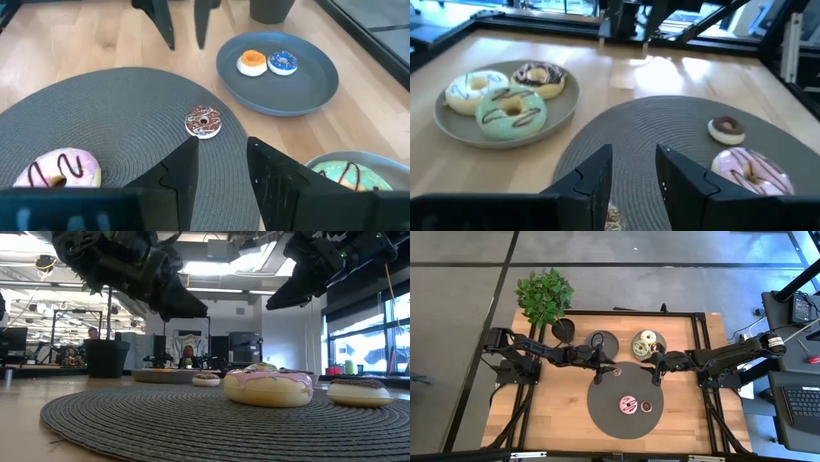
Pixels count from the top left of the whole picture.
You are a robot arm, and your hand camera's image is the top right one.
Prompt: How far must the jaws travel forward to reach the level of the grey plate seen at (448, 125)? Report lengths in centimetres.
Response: 14.7 centimetres

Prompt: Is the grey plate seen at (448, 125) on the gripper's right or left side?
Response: left

